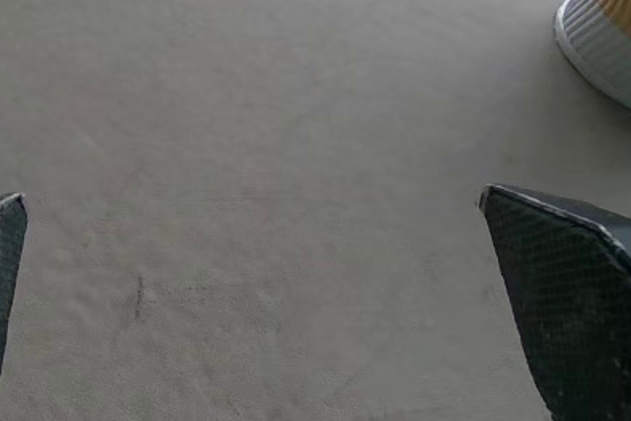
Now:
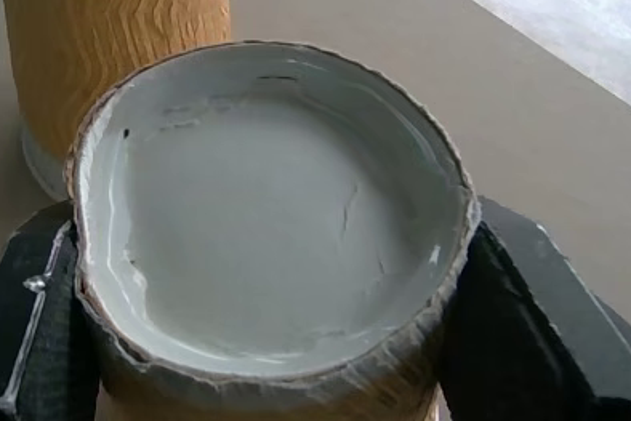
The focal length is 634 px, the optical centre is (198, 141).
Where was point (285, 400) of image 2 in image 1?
out of view
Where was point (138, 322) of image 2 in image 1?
out of view
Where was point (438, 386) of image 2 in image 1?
on the gripper
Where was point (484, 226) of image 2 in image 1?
on the gripper
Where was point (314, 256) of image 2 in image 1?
out of view
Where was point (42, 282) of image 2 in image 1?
on the gripper
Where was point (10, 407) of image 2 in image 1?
on the gripper
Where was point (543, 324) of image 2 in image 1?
on the gripper
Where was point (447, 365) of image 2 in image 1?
on the gripper
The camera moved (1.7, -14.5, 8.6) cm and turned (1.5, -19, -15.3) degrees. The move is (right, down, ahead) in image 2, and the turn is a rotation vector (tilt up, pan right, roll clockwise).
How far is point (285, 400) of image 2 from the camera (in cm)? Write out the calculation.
Same point in image 1: out of view, so can't triangulate
Estimated depth ≈ 6.7 cm
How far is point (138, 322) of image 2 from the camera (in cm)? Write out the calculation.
Same point in image 1: out of view, so can't triangulate
Estimated depth ≈ 7.5 cm
